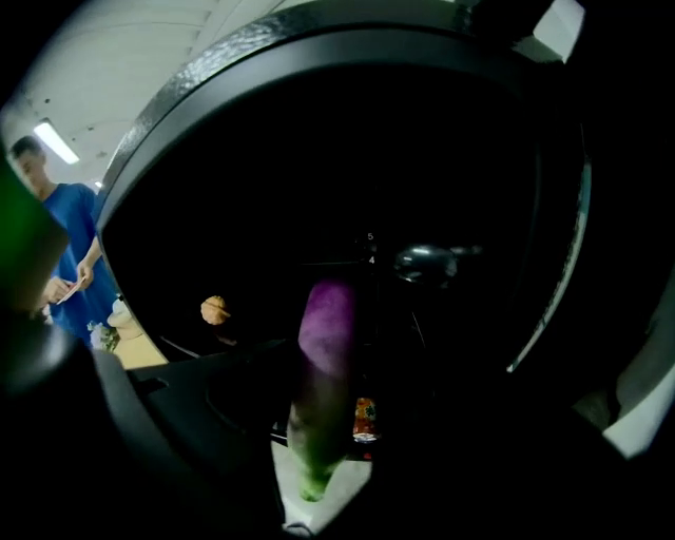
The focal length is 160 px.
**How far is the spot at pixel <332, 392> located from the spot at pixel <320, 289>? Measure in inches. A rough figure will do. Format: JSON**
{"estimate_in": 3}

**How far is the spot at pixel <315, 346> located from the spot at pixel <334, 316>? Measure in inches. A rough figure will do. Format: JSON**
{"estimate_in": 1}

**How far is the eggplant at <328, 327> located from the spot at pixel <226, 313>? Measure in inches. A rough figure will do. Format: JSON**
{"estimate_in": 5}

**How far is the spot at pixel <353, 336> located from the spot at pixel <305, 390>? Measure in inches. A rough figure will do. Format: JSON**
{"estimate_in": 2}

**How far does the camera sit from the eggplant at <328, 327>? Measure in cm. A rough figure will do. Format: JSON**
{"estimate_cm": 10}

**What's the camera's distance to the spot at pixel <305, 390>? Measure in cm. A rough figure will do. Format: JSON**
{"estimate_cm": 8}

